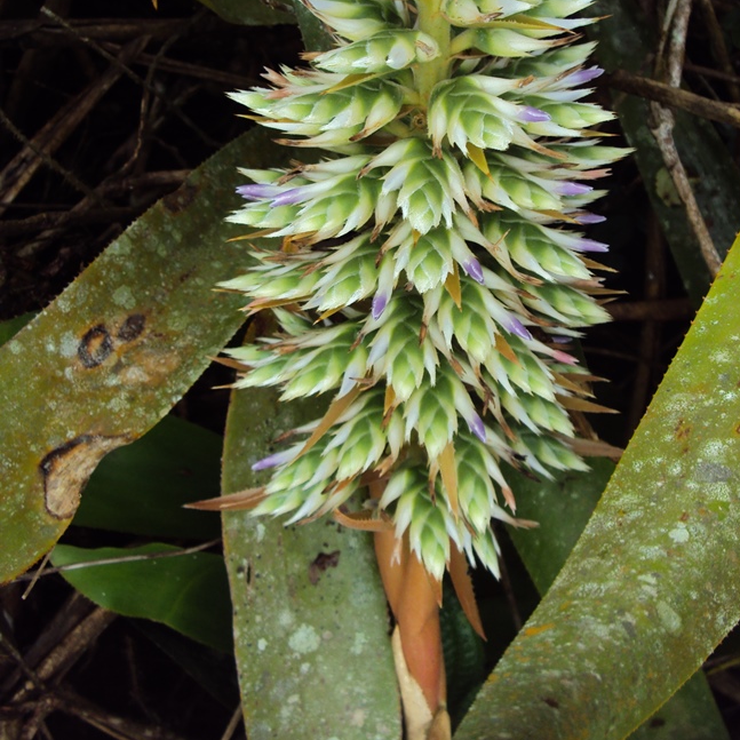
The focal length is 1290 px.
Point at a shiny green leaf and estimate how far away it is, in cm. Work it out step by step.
Position in the image: (154, 587)
Edges: (52, 554), (230, 610)
Size in pixels = √((230 − 52)² + (610 − 554)²) = 187 px
Real size ≈ 5.5 cm
Depth = focal length × real size ÷ size in pixels = 1290 × 5.5 ÷ 187 = 37.9 cm
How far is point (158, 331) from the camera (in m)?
0.361
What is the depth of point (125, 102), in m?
0.494
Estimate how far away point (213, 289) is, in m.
0.368
